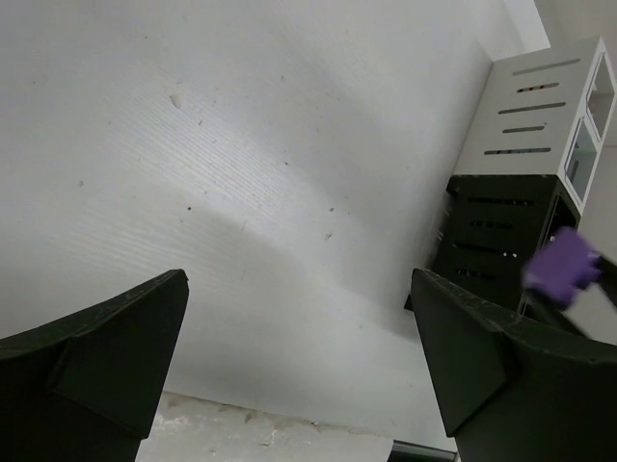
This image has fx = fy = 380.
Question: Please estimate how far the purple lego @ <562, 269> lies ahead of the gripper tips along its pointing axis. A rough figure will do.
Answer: roughly 0.03 metres

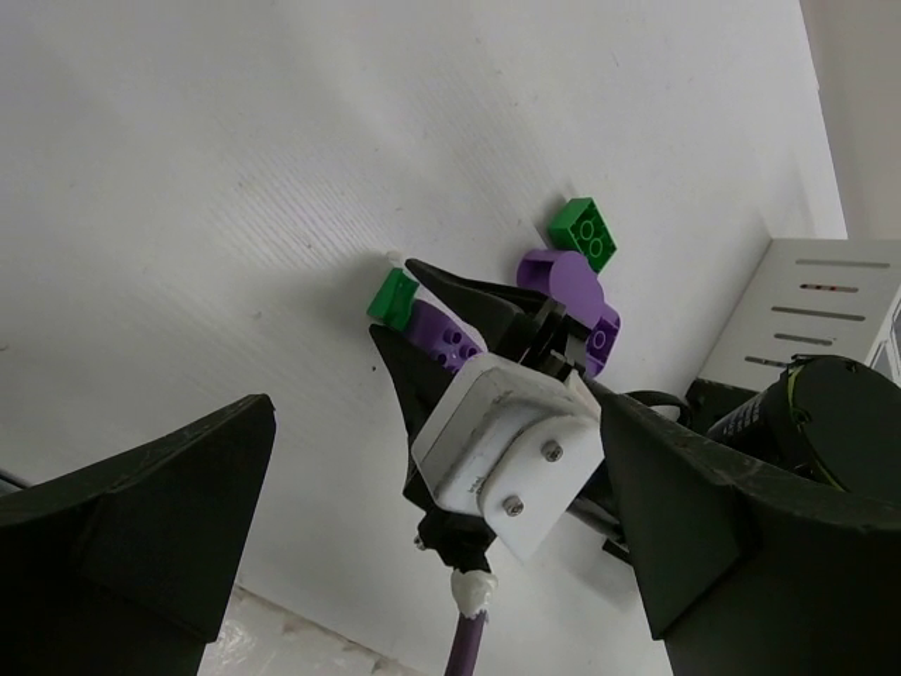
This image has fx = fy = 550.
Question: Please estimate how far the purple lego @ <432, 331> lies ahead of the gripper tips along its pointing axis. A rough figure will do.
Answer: roughly 0.13 metres

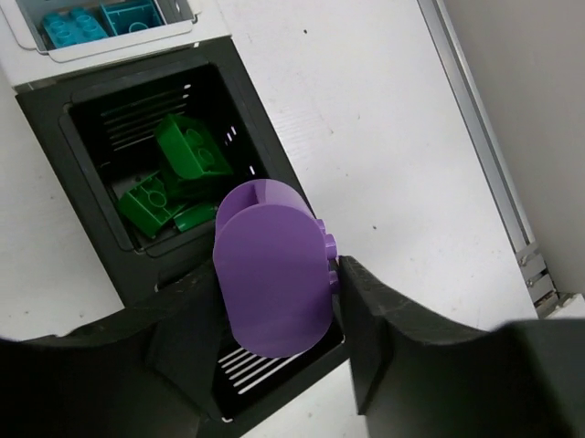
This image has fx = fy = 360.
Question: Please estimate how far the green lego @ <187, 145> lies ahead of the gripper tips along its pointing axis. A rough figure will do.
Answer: roughly 0.10 metres

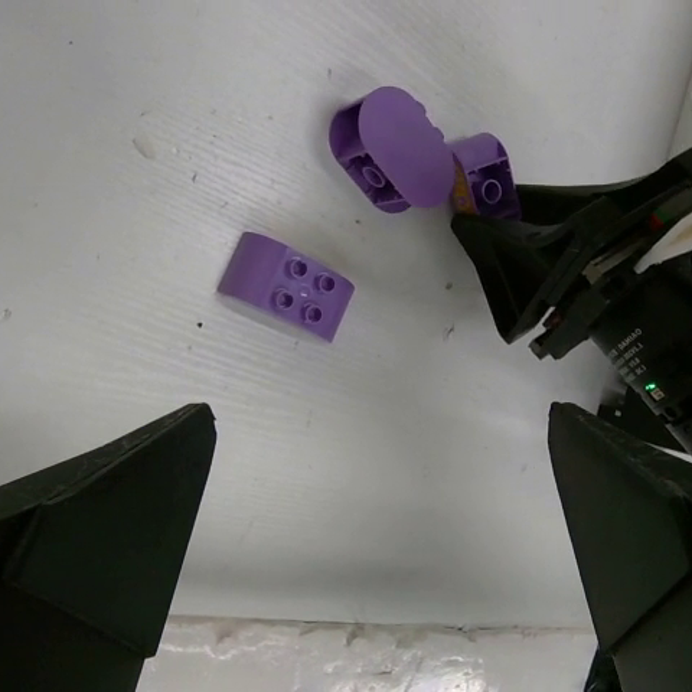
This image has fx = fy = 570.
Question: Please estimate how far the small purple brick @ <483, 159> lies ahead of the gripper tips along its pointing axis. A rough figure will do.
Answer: roughly 0.19 metres

